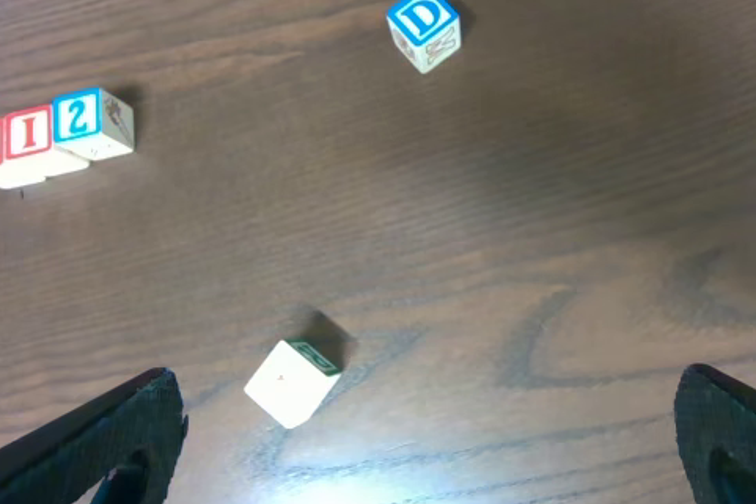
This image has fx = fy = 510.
Operator: Homework: given the wrist camera view, must the robot's hand move up or down to point directly at the block @ (423, 19)?
Robot: Up, in its own frame.
Operator: Tell me how the hand must move, in its own frame, to be at the blue-faced cube @ (91, 115).
Robot: I'd say 187 mm left, 7 mm up and 211 mm forward.
Operator: The block @ (423, 19) is how far from the camera?
Robot: 275 mm or so.
